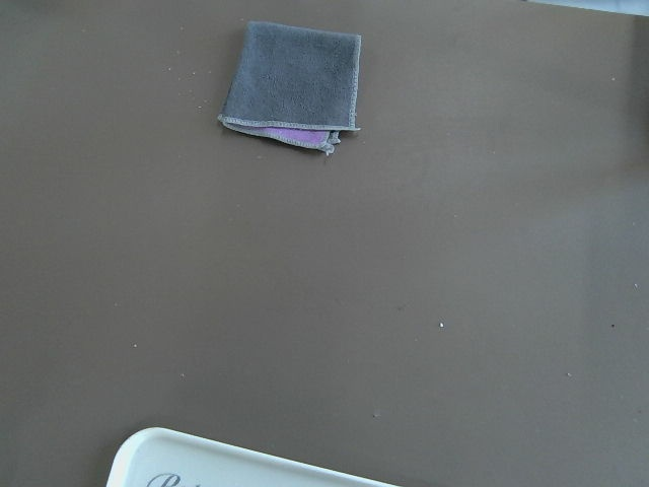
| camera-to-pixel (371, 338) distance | 41.8 centimeters. |
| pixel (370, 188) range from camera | 45.2 centimeters. |
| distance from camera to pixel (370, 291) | 42.8 centimeters. |
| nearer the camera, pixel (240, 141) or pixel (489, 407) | Pixel (489, 407). |
